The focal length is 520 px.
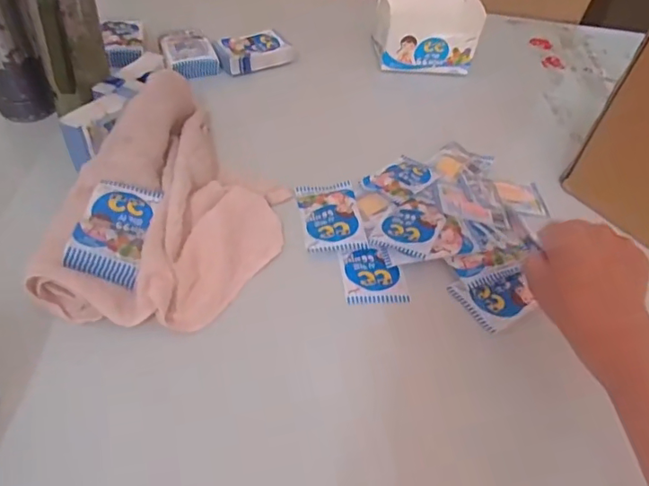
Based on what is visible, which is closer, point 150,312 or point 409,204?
point 150,312

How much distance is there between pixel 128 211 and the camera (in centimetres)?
49.8

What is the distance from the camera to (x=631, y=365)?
33.2 cm

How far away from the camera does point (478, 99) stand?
801mm

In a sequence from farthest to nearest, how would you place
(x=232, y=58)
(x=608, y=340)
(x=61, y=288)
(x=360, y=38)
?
(x=360, y=38)
(x=232, y=58)
(x=61, y=288)
(x=608, y=340)

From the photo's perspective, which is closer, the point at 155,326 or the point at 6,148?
the point at 155,326

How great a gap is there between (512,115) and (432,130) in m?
0.12

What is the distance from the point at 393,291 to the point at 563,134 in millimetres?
414

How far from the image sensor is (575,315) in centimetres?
35.8

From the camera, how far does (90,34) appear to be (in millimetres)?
543

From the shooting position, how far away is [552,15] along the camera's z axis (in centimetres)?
101.9

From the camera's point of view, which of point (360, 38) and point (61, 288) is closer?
point (61, 288)

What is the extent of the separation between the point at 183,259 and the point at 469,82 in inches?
21.80

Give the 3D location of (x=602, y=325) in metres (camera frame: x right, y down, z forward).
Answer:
(0.181, 0.053, 0.345)

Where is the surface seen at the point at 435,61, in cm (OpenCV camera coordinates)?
(16.4, -26.8, 77.6)

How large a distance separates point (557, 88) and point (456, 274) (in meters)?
0.47

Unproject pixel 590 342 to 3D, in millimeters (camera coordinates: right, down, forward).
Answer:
(174, 66, 348)

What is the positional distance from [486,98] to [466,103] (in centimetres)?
3.4

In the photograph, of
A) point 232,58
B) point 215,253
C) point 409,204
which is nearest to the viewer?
point 215,253

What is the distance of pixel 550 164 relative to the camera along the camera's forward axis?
0.72 metres

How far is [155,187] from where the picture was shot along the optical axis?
546 millimetres

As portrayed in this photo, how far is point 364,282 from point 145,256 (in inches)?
8.15

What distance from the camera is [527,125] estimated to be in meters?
0.76
